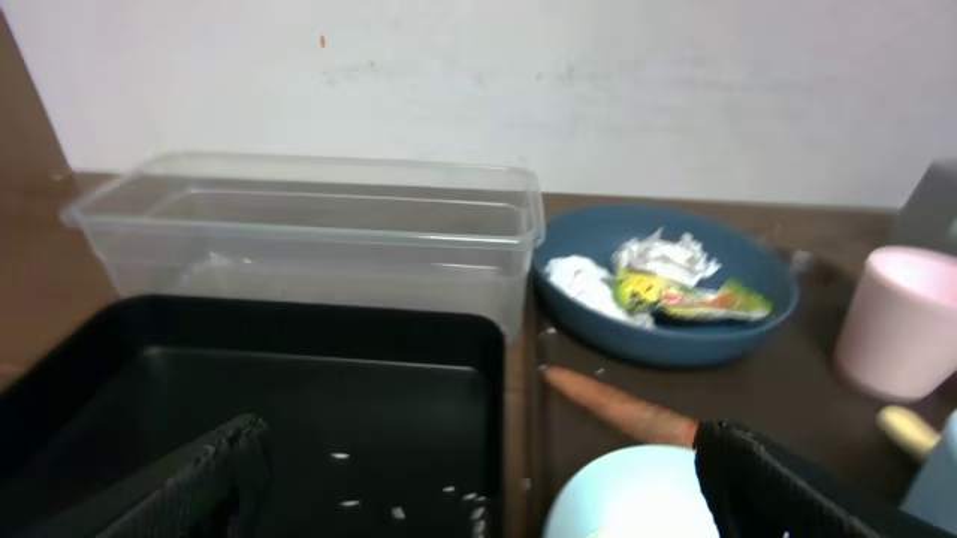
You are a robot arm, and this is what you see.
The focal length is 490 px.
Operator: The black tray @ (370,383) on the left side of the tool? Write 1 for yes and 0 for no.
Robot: 1
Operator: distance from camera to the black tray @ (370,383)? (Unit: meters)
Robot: 0.324
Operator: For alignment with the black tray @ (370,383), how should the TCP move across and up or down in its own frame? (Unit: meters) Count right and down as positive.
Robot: (-0.074, 0.138)
